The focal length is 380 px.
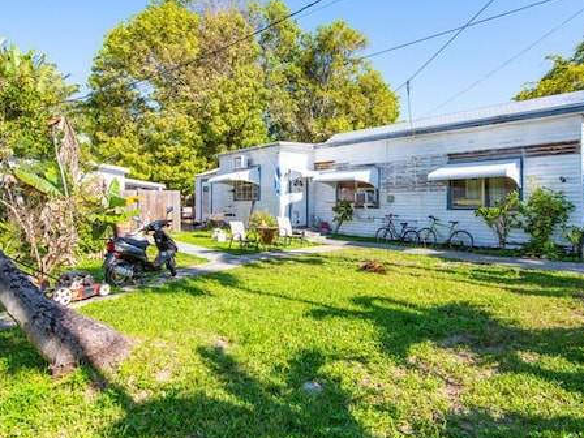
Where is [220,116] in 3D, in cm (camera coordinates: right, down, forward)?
(-442, -648, 2377)

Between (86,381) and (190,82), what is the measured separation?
24.2 metres

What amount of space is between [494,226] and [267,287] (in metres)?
8.20

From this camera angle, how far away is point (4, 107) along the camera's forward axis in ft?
38.2

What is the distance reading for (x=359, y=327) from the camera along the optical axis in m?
5.20

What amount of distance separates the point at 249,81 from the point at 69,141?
18.1 metres

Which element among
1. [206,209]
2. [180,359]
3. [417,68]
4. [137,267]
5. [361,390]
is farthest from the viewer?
[206,209]

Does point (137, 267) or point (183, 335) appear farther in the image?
point (137, 267)

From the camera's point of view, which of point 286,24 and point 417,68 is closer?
point 417,68

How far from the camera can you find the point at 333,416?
10.3ft

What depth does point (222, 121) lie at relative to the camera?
77.9 ft

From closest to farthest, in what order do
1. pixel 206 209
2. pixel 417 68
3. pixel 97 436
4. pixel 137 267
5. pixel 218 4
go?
pixel 97 436, pixel 137 267, pixel 417 68, pixel 206 209, pixel 218 4

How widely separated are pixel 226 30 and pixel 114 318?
2559 cm

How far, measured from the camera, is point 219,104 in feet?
77.9

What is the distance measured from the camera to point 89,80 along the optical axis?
83.2 feet

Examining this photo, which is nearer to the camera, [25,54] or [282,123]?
[25,54]

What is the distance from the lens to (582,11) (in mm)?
9574

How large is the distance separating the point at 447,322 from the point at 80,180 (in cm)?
787

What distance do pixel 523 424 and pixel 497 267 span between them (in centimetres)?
717

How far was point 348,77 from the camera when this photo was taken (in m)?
30.9

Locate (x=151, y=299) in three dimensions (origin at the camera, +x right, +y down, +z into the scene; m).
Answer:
(-2.43, 1.38, 6.82)

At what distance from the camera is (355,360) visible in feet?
13.8

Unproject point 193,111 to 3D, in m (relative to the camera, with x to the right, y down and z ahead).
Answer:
(-6.37, -7.06, 24.74)
